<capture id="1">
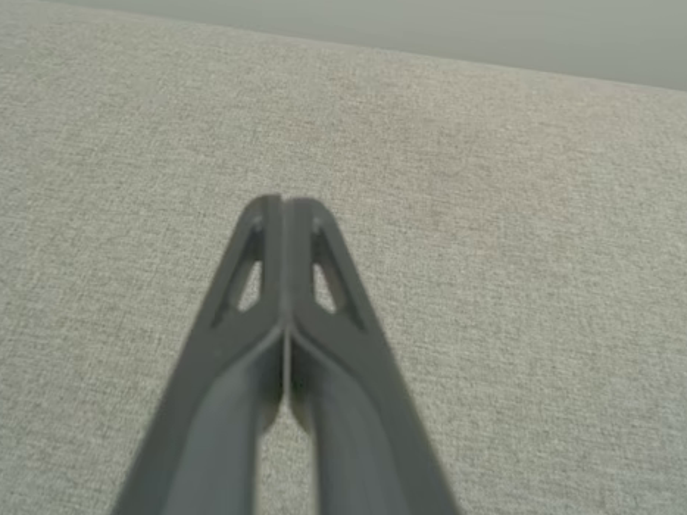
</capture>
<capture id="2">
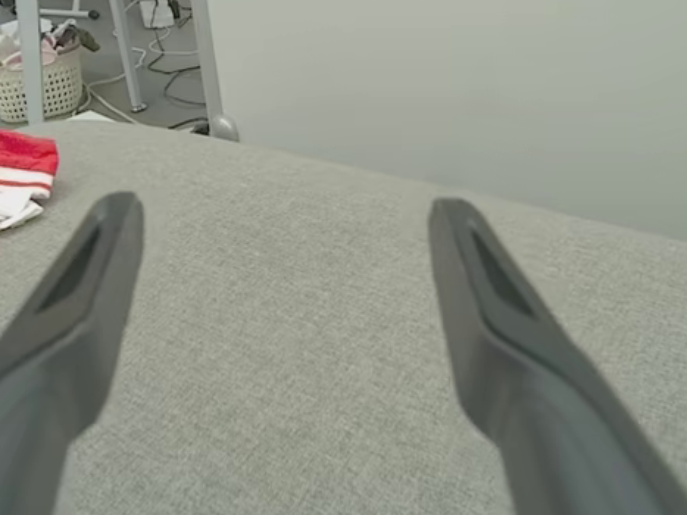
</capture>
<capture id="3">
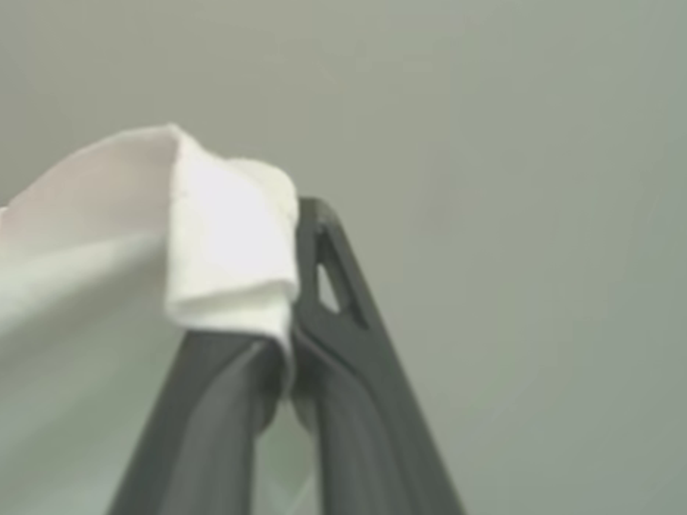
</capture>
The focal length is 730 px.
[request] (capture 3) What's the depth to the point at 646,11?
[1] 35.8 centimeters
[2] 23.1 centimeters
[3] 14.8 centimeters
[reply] [1]
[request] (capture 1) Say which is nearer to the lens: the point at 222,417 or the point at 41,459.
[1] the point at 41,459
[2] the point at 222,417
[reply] [2]
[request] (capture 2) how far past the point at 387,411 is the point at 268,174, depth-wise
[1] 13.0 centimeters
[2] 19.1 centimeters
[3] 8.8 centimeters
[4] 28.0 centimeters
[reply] [2]
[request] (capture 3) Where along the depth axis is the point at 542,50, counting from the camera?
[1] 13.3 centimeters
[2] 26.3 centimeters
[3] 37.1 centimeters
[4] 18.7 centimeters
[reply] [3]
